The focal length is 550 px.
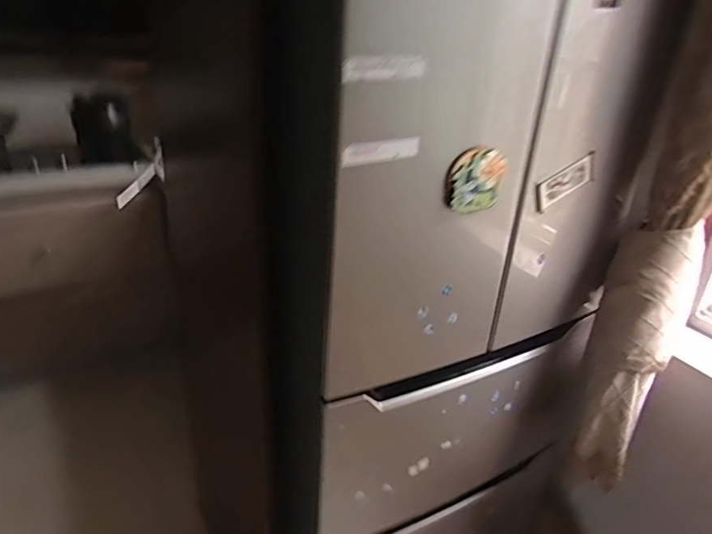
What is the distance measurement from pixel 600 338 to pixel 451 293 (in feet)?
1.284

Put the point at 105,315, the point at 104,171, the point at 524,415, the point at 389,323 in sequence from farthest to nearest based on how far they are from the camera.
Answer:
the point at 105,315 → the point at 104,171 → the point at 524,415 → the point at 389,323

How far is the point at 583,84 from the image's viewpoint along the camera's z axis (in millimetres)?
1055

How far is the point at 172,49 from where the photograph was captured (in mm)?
1167

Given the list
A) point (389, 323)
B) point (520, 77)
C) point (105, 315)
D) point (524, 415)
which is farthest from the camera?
point (105, 315)

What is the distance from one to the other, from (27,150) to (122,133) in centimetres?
35.1

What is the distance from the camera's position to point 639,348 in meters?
0.938

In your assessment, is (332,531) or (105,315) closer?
(332,531)

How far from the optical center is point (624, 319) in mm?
991

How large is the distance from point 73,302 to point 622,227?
181.3 cm

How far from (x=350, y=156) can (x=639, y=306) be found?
61.7 centimetres

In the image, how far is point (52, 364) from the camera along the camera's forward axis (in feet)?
6.589

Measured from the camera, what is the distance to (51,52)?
1998mm

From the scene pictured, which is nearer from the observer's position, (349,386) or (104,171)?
(349,386)

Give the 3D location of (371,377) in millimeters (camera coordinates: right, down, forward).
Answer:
(24, 167, 829)

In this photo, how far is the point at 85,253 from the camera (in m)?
1.905

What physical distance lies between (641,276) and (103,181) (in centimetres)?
160.7

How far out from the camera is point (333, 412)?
2.733ft

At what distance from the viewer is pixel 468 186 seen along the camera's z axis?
0.738 m

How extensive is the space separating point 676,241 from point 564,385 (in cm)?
38.5

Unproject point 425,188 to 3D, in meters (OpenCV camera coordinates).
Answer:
(0.109, -0.123, 0.858)

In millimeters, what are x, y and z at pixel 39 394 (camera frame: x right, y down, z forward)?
(-1165, 468, 2010)
